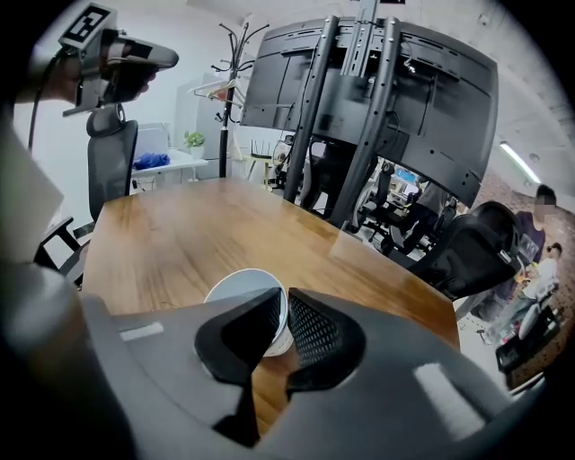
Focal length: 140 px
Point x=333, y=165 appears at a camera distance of 90.1 centimeters.
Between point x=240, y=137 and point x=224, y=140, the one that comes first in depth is point x=224, y=140.
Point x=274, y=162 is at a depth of 164.0 centimeters.
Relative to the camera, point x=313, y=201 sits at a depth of 108.5 centimeters.
